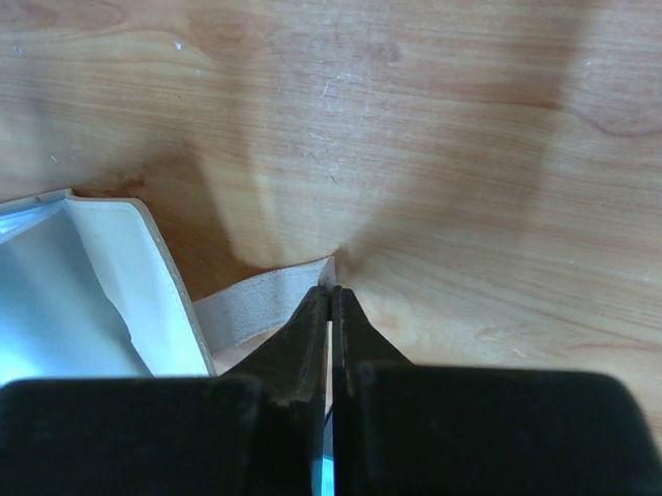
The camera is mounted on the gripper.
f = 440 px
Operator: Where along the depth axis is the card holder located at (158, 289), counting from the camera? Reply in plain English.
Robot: Approximately 15.8 cm.
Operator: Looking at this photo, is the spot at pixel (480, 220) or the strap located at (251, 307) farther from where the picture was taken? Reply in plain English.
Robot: Probably the strap located at (251, 307).
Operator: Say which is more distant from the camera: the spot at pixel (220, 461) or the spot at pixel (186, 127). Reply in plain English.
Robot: The spot at pixel (186, 127) is deeper.
